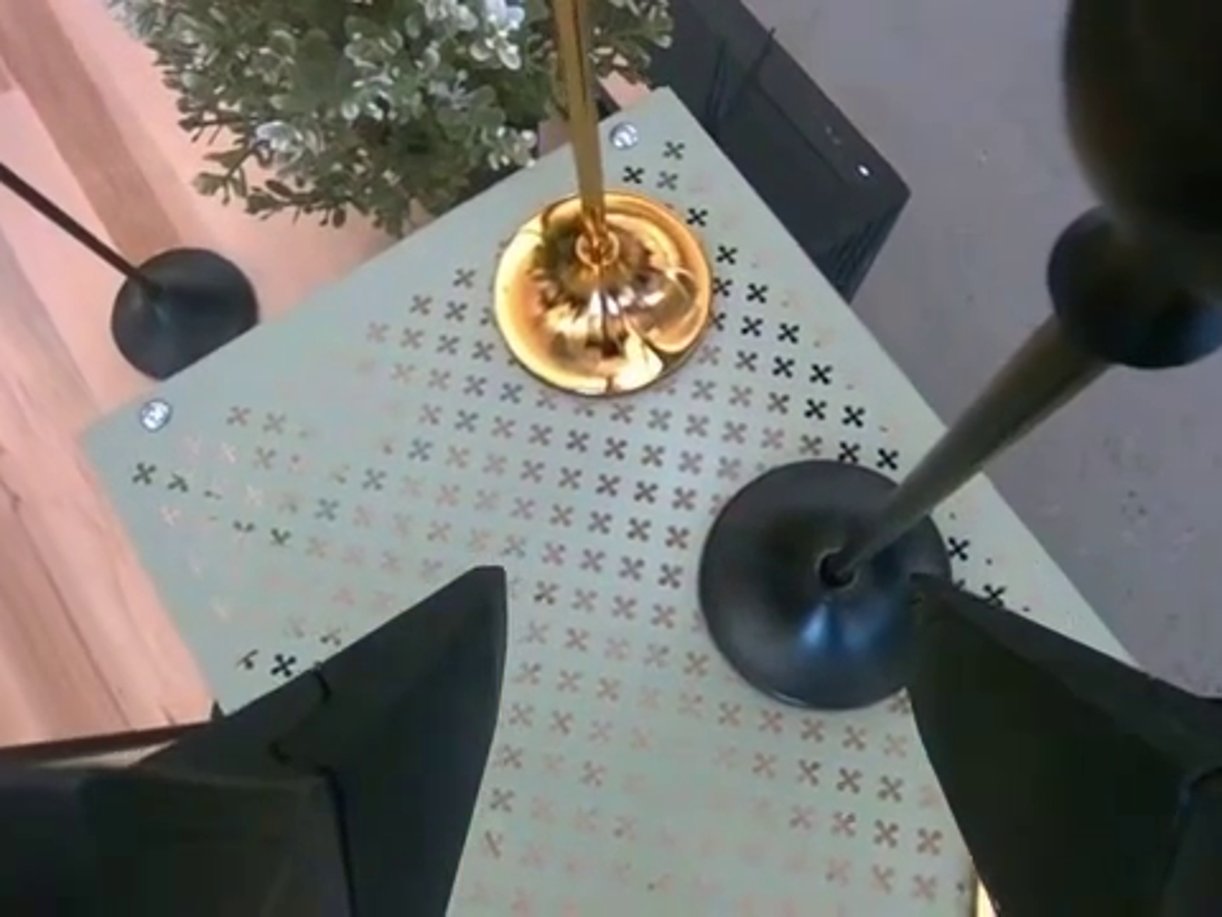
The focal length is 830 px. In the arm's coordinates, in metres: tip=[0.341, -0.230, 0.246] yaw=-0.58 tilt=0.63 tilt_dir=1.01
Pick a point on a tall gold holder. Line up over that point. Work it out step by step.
Tall gold holder: at (607, 268)
Spot straight below the gripper: (669, 650)
Gap right in the picture ~ -0.017 m
Gap up in the picture ~ 0.102 m
Picture right, in the arm's axes = (cos(yaw), sin(yaw)) = (cos(-0.58), sin(-0.58)) = (0.836, -0.548)
Picture up, in the arm's axes = (-sin(yaw), cos(yaw)) = (0.548, 0.836)
Move = gap right * picture right + gap up * picture up = -0.017 * (0.836, -0.548) + 0.102 * (0.548, 0.836) = (0.042, 0.095) m
Goal = tip + move = (0.341, -0.230) + (0.042, 0.095) = (0.383, -0.135) m
Length of the move = sqrt(0.042**2 + 0.095**2) = 0.104 m
Lined up before moving (within 0.02 m)? 0.104 >= 0.02, so no
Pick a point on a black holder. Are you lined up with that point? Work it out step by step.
Black holder: at (187, 304)
Spot straight below the gripper: (669, 650)
Gap right in the picture ~ -0.218 m
Gap up in the picture ~ 0.161 m
Picture right, in the arm's axes = (cos(yaw), sin(yaw)) = (cos(-0.58), sin(-0.58)) = (0.836, -0.548)
Picture up, in the arm's axes = (-sin(yaw), cos(yaw)) = (0.548, 0.836)
Move = gap right * picture right + gap up * picture up = -0.218 * (0.836, -0.548) + 0.161 * (0.548, 0.836) = (-0.094, 0.254) m
Goal = tip + move = (0.341, -0.230) + (-0.094, 0.254) = (0.247, 0.024) m
Length of the move = sqrt((-0.094)**2 + 0.254**2) = 0.271 m
Lined up (within 0.02 m)? 0.271 >= 0.02, so no
